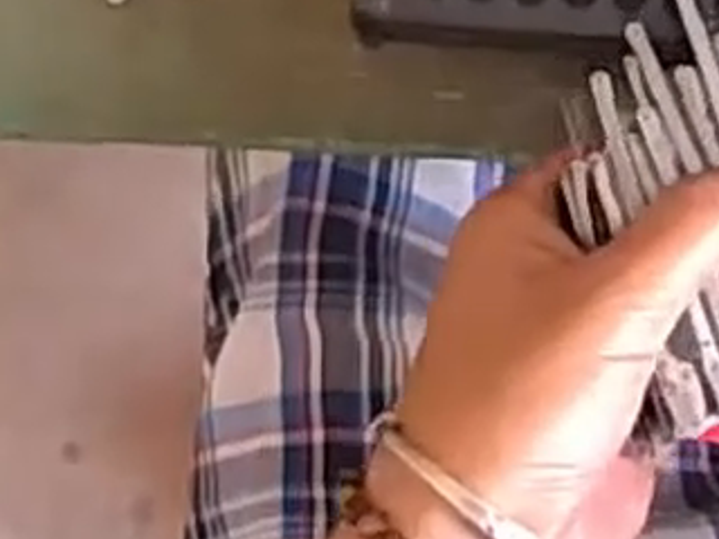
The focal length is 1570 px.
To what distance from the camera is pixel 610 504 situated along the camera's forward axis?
347mm

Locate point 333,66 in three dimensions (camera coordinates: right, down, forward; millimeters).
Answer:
(-7, -58, 447)

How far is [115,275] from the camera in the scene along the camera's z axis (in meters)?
1.105

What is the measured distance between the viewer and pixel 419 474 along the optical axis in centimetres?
32.9

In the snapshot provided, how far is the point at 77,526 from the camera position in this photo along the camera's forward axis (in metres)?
1.121

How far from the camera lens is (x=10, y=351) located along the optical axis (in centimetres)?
111.8

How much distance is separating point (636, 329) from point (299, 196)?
205 mm

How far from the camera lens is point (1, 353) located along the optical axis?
44.09 inches

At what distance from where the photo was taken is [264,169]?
1.762 feet

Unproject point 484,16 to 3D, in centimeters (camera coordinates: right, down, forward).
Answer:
(3.0, -6.1, 37.9)

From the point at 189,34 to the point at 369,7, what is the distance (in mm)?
84

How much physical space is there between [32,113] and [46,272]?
66.5 cm

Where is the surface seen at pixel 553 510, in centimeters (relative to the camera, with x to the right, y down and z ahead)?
(4.0, 5.0, 33.0)

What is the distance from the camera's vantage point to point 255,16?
17.64 inches

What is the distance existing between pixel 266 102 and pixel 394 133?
0.038m

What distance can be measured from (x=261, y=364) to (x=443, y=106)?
124mm

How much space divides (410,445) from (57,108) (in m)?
0.179

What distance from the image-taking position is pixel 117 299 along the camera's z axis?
1.106m
